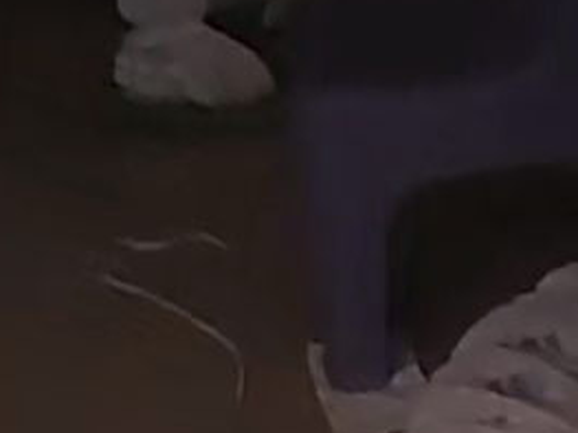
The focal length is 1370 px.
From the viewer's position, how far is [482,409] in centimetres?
112.4

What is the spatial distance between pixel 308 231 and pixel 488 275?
0.592 feet

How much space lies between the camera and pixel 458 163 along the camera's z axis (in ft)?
4.289

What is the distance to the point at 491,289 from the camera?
134.4 cm

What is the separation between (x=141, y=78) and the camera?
205.8cm

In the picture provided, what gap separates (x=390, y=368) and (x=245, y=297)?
16.9 cm

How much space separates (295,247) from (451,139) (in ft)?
0.659

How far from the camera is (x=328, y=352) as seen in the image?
1451 mm

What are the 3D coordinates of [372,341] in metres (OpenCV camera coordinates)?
(0.087, 0.131, 1.432)

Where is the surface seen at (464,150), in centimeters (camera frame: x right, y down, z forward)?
(16.3, -6.2, 127.7)

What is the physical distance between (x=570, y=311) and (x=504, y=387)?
12.8 centimetres

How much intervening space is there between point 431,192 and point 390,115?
8.1 cm

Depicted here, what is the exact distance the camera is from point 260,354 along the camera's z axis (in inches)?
58.11

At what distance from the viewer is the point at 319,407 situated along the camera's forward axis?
4.537 ft

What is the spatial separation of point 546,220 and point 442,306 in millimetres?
179

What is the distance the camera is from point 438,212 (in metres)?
1.278

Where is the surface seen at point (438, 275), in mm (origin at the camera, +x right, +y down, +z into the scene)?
(146, 58, 1348)

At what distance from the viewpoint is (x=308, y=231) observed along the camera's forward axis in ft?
4.414
